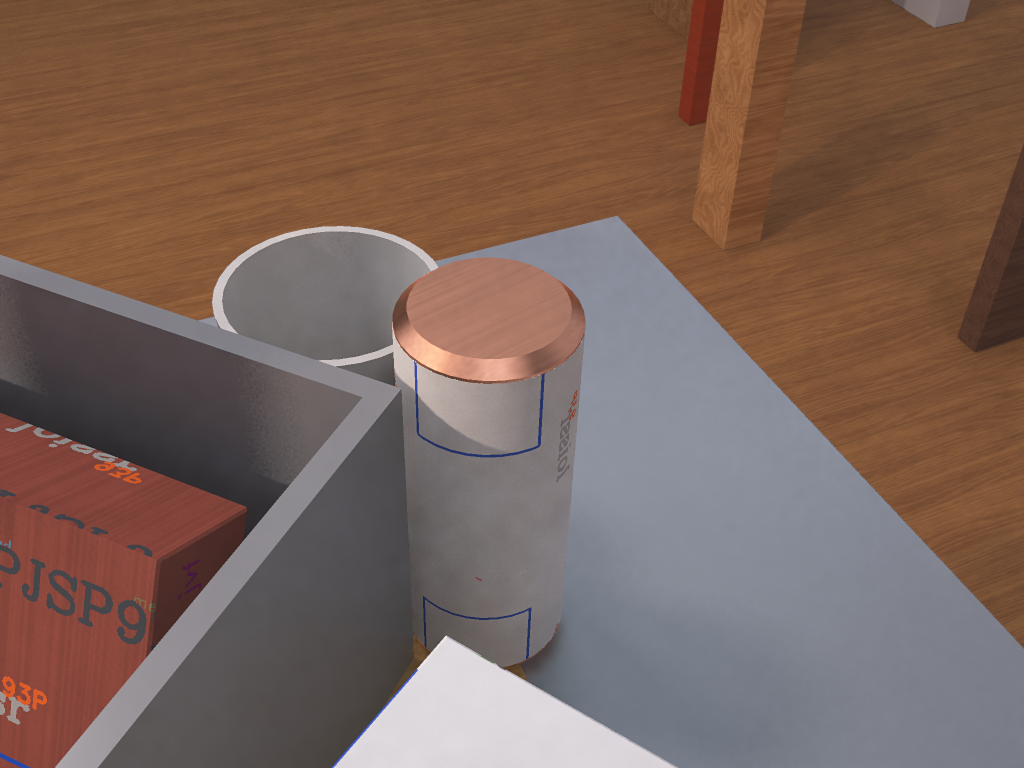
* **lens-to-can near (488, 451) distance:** 13 inches.
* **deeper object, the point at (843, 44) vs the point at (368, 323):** The point at (843, 44).
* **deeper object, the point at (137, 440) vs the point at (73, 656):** The point at (137, 440).
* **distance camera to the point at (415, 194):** 73 inches.
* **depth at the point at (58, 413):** 16 inches.
